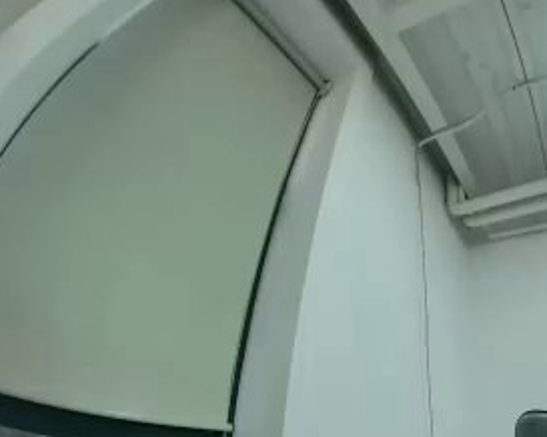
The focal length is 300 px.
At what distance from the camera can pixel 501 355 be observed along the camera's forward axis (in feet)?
4.305

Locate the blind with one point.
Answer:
[113, 263]

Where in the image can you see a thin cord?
(425,301)

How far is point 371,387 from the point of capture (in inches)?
31.95

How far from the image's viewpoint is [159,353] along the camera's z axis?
71.7 cm

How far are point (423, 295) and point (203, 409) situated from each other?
102.2 cm

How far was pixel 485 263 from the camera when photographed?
1760 mm

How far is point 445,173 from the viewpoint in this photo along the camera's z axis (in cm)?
191.5

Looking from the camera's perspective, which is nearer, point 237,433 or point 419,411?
point 237,433

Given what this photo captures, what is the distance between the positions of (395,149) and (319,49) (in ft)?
1.914

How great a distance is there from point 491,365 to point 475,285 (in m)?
0.607

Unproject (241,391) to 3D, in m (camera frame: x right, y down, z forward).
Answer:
(-0.120, 0.462, 0.796)

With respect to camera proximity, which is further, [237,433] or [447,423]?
[447,423]

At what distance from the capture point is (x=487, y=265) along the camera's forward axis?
5.708 ft

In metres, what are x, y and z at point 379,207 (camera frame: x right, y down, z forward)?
(0.407, -0.057, 1.184)

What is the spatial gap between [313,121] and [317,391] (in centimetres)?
109.6

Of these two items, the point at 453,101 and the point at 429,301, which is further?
the point at 453,101

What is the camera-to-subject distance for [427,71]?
1517 millimetres

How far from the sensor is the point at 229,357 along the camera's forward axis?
81.4 centimetres
